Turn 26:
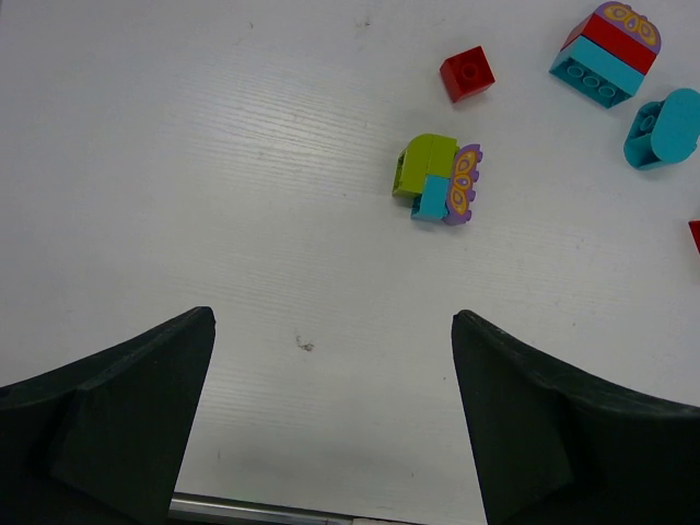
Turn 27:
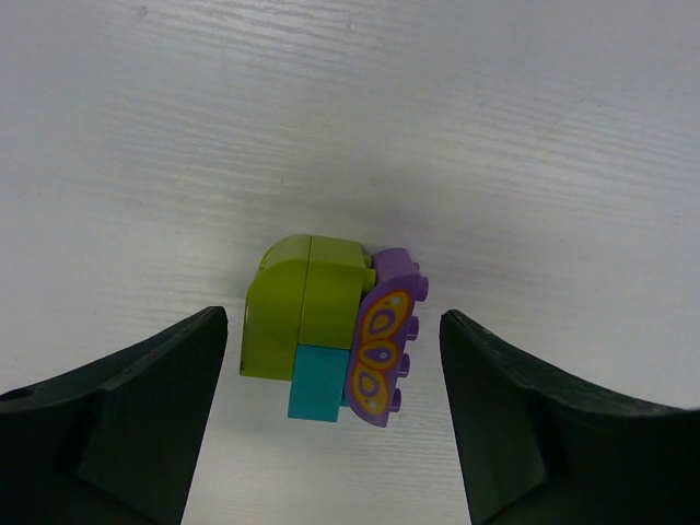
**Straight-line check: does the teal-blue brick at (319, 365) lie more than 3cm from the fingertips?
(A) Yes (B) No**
B

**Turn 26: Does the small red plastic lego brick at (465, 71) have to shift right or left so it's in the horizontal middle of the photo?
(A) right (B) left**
B

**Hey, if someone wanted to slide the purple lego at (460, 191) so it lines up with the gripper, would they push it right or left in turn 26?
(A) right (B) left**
B

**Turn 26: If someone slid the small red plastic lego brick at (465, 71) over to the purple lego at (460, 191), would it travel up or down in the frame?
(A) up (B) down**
B

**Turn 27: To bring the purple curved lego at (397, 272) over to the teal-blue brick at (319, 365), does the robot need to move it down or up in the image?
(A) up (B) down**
B

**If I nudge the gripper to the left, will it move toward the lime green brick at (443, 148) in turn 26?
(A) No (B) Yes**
A

